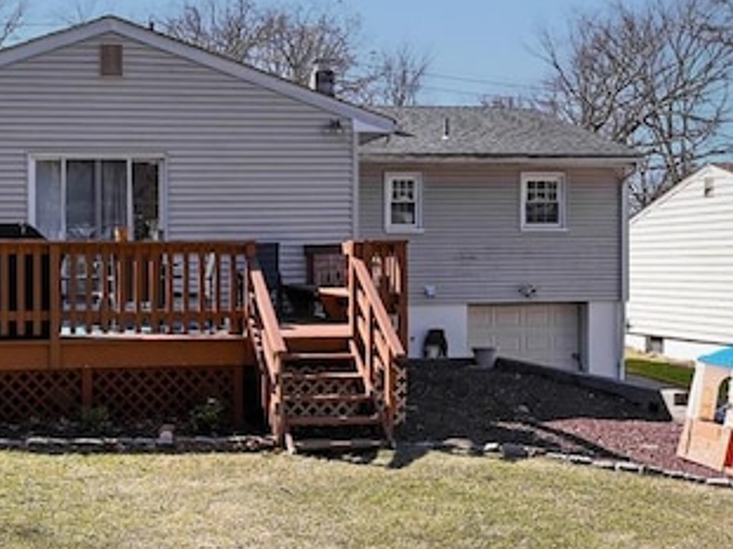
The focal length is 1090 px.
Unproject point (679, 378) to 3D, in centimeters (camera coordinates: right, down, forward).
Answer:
(632, 212, 2325)

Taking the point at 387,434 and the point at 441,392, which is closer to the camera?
the point at 387,434

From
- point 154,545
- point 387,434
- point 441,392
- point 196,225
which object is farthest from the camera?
point 196,225

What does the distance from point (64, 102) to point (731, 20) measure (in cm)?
3308

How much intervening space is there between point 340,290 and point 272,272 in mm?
2296

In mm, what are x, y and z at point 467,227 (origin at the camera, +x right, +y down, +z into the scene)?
(1752, -830, 19533)

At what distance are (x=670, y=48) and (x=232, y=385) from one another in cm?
3391

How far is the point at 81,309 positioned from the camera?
28.9 ft

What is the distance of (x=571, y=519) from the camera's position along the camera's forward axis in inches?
246

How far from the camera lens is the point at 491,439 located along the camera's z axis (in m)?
8.64

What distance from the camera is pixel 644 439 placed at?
30.7 ft

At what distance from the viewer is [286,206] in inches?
520

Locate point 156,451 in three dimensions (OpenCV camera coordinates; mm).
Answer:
(-1517, 1285, 7756)

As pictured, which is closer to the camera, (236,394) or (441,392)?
(236,394)

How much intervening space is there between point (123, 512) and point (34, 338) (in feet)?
10.3

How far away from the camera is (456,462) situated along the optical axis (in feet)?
24.8

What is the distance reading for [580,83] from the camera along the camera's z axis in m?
40.2

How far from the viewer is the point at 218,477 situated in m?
6.88

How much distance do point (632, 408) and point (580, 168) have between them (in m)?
9.19

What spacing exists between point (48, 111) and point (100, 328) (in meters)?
4.20

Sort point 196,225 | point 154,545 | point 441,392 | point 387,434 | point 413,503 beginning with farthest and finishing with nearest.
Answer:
point 196,225, point 441,392, point 387,434, point 413,503, point 154,545

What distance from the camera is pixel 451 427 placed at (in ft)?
29.6

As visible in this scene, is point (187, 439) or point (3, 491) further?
point (187, 439)
